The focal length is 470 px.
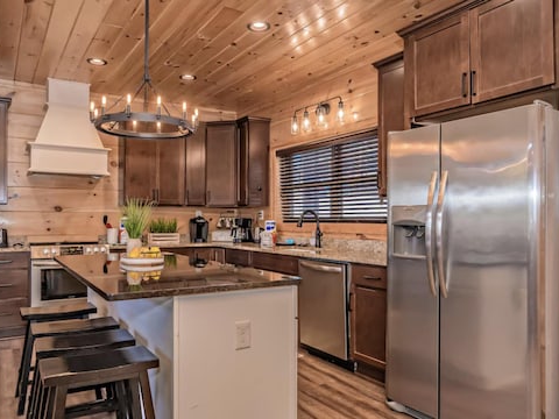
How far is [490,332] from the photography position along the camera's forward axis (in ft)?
7.64

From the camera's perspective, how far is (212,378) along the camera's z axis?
2020 mm

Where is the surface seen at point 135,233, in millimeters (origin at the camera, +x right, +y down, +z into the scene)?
(-848, 141, 2716)

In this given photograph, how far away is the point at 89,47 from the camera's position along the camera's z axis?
3798mm

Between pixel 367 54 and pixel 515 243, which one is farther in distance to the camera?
pixel 367 54

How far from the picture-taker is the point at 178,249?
518 cm

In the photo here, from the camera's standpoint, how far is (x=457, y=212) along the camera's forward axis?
8.10 feet

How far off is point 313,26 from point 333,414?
8.50ft

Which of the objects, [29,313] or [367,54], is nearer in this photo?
[29,313]

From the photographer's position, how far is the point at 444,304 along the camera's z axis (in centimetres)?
253

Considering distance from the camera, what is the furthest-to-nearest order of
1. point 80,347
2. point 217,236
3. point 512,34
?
point 217,236, point 512,34, point 80,347

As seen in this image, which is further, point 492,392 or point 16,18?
point 16,18

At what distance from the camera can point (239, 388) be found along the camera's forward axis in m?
2.10

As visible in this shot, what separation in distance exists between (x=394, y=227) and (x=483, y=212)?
0.60 meters

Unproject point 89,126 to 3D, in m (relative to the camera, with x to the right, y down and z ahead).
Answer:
(-2.00, -0.87, 4.83)

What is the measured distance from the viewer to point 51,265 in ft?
14.1

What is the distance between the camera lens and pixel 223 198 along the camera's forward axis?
562 cm

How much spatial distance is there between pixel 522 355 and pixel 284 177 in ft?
11.5

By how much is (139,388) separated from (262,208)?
12.6 ft

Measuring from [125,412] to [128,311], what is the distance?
2.02ft

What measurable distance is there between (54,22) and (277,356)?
9.31 ft

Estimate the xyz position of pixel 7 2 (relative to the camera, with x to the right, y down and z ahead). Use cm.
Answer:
(-178, -135, 298)

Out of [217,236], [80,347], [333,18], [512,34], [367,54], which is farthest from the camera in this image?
[217,236]
